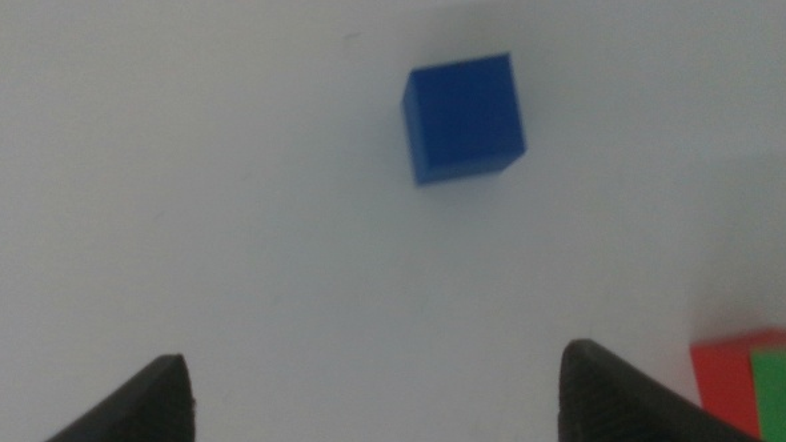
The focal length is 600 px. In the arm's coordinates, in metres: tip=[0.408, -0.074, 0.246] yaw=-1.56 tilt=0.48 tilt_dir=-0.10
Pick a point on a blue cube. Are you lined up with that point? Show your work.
Blue cube: at (461, 108)
Where the gripper would land: (352, 339)
Gap right in the picture ≈ 0.055 m
Gap up in the picture ≈ 0.112 m
Picture right, in the arm's axes = (cos(yaw), sin(yaw)) = (cos(-1.56), sin(-1.56)) = (0.011, -1.000)
Picture up, in the arm's axes = (-sin(yaw), cos(yaw)) = (1.000, 0.011)
Move = gap right × picture right + gap up × picture up = 0.055 × (0.011, -1.000) + 0.112 × (1.000, 0.011) = (0.113, -0.054) m
Goal = tip + move = (0.408, -0.074) + (0.113, -0.054) = (0.521, -0.128) m
Length of the move = √(0.113² + (-0.054)²) = 0.125 m
Lined up (within 0.02 m)? 0.125 ≥ 0.02, so no
